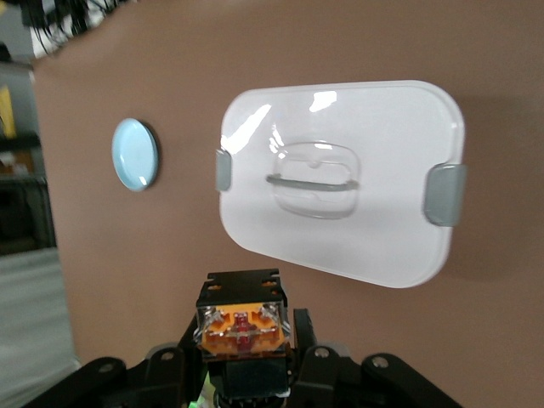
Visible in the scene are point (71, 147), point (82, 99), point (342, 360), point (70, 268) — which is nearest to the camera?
point (342, 360)

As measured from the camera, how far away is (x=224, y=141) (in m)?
0.50

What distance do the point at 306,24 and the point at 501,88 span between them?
32.3 cm

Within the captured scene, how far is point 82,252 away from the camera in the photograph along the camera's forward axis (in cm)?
114.3

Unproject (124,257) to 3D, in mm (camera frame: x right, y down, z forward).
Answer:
(-453, 159, 993)

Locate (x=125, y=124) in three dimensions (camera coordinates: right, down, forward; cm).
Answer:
(-40.5, -22.1, 89.2)

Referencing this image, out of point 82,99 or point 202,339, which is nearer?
point 202,339

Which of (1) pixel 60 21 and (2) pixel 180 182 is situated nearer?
(2) pixel 180 182

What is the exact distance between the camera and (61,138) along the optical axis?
3.687 ft

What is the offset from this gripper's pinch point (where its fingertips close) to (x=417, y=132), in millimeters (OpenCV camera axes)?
(166, -139, 190)

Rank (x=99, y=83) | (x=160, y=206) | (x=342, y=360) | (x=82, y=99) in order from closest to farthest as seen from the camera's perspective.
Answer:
(x=342, y=360)
(x=160, y=206)
(x=99, y=83)
(x=82, y=99)

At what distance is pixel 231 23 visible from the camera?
657mm

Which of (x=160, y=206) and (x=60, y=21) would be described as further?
(x=60, y=21)

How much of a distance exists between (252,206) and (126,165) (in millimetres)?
584

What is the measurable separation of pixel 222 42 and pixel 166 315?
2.333 ft

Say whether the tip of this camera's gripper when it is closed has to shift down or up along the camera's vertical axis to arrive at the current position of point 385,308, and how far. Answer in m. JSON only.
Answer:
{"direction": "down", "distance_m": 0.115}

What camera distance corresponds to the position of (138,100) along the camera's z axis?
0.86 m

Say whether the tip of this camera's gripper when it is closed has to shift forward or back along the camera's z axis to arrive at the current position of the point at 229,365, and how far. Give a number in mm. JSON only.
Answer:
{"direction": "back", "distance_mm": 44}

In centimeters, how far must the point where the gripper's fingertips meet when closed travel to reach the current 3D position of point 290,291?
51.1

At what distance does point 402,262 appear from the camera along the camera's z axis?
1.252 ft

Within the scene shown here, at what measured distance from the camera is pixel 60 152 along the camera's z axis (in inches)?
44.93

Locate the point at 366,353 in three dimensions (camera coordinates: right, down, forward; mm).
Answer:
(166, 265, 585)

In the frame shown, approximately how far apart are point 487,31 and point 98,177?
103.2 cm

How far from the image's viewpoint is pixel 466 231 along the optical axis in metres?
0.47

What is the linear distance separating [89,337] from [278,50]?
1.20 meters

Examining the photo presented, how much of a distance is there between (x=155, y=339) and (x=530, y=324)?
35.37 inches

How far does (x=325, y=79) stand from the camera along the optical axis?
22.18 inches
